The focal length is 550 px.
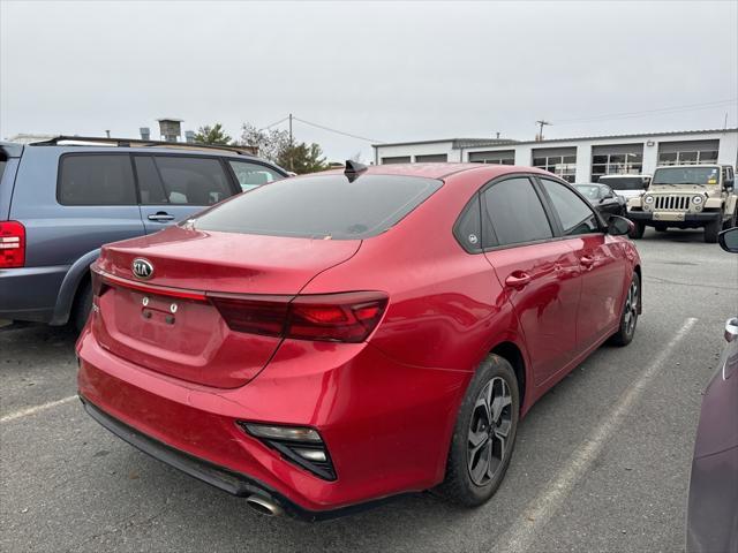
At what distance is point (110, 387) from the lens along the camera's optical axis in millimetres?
2330

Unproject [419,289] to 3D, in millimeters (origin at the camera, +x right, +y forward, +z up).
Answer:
(193, 2105, -51)

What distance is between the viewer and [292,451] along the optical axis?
72.8 inches

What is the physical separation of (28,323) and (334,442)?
422cm

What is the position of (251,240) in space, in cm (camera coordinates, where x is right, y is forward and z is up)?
(-50, 234, 16)

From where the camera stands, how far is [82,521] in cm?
241

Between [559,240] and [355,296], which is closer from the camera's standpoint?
[355,296]

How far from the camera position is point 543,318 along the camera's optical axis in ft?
9.59

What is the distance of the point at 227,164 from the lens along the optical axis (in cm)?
561

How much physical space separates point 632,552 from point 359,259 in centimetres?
162

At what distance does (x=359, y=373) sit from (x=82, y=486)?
1.74 meters

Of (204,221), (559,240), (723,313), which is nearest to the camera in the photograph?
(204,221)

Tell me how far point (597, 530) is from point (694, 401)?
1.79 metres

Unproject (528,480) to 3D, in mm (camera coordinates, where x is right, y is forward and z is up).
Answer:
(799, 2736, -1023)

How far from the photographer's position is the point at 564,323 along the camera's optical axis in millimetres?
3219

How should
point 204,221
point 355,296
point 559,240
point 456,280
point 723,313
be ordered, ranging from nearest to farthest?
point 355,296 → point 456,280 → point 204,221 → point 559,240 → point 723,313

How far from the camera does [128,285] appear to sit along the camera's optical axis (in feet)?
7.55

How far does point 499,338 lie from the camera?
96.9 inches

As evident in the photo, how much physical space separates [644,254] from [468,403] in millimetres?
10821

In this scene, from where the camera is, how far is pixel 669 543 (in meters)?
2.26

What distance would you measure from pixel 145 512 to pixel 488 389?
1641 millimetres

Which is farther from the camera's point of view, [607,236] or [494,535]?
[607,236]

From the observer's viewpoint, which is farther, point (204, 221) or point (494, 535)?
point (204, 221)
